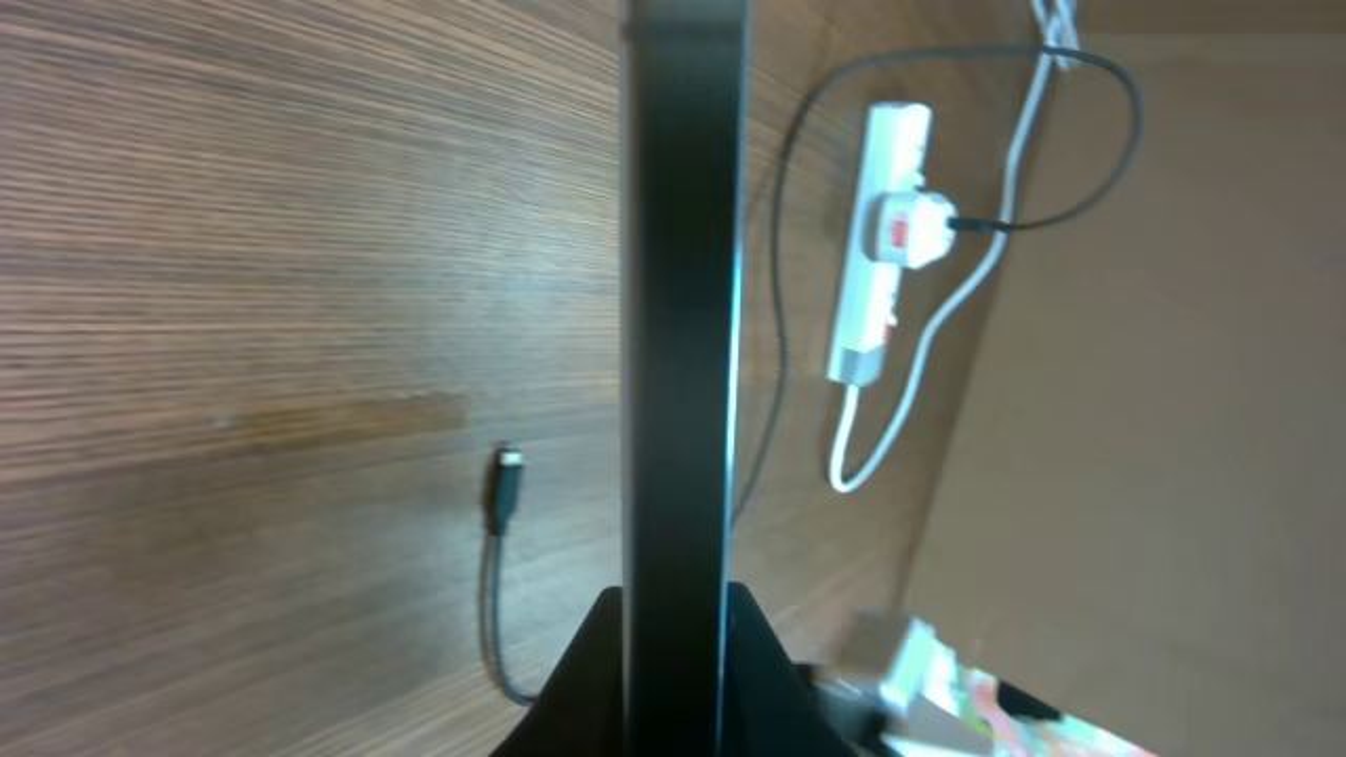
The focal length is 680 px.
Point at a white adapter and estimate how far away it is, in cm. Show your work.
Location: (899, 238)
Endpoints: (877, 375), (923, 105)
Size in pixels = √((923 − 877)² + (375 − 105)²) = 274 px
Physical size ≈ 20.2 cm
Depth = focal length × physical size ÷ size in pixels = 680 × 20.2 ÷ 274 = 50.1 cm
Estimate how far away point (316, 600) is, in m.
0.248
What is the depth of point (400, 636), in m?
0.283
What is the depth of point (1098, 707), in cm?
80.7
